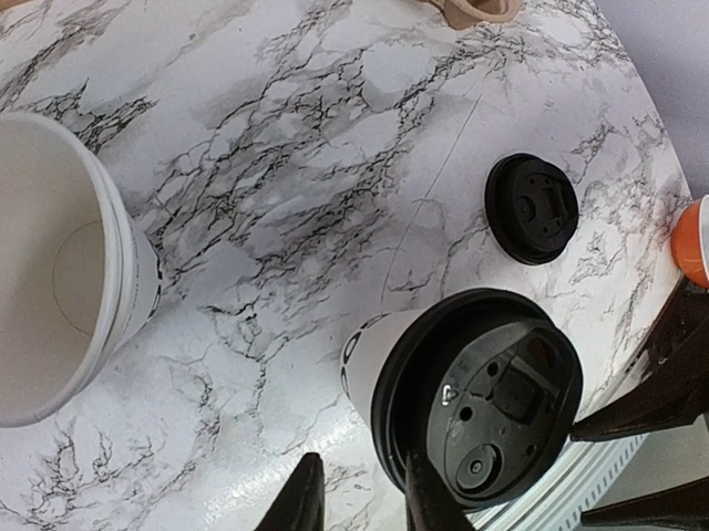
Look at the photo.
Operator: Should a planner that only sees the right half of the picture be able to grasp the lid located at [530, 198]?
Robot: Yes
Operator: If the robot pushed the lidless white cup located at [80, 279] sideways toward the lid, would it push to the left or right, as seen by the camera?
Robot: Right
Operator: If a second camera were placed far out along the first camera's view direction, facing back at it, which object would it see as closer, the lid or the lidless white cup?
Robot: The lid
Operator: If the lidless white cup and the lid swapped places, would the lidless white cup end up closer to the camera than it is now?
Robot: No
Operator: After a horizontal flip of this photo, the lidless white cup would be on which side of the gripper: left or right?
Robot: Right
